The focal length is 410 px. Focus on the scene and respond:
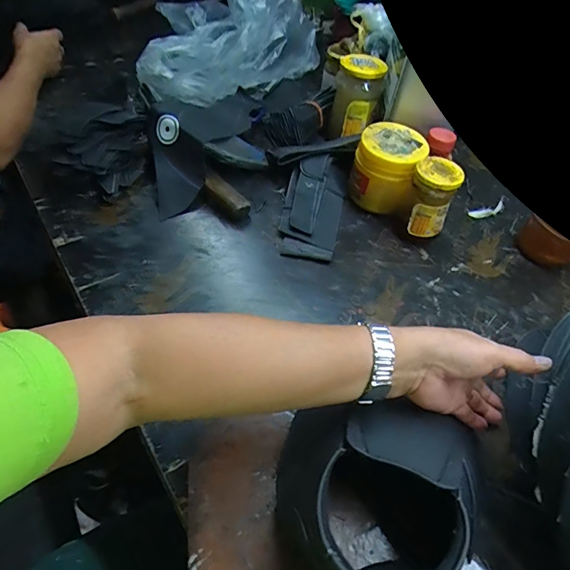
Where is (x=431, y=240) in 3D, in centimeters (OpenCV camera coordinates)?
(20.5, -6.3, 57.9)

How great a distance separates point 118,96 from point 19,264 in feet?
1.17

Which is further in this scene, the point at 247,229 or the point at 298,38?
the point at 298,38

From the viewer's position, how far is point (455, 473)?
0.30 m

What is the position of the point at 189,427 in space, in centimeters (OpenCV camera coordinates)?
(-8.8, 13.1, 38.2)

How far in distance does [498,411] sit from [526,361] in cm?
9.7

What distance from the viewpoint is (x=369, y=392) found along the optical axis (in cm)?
31.5

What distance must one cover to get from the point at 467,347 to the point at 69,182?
532 mm

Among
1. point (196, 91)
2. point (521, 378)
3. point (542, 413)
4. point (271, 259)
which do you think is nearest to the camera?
point (542, 413)

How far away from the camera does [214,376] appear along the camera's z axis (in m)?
0.27

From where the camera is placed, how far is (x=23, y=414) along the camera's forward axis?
0.19 meters

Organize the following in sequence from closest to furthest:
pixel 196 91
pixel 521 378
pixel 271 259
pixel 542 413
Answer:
pixel 542 413 < pixel 521 378 < pixel 271 259 < pixel 196 91

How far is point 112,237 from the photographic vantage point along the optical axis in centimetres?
53.5

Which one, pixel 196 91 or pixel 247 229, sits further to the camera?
pixel 196 91

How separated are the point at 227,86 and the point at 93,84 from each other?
25.0 cm

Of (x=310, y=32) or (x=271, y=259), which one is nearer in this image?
(x=271, y=259)

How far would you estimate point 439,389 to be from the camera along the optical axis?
1.083 ft

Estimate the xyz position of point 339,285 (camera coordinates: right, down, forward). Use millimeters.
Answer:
(67, 0, 513)

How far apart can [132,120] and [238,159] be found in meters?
0.16

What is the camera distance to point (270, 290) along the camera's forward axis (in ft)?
1.65

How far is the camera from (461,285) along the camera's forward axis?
1.753ft

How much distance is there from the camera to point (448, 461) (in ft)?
1.00

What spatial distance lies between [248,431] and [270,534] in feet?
0.27
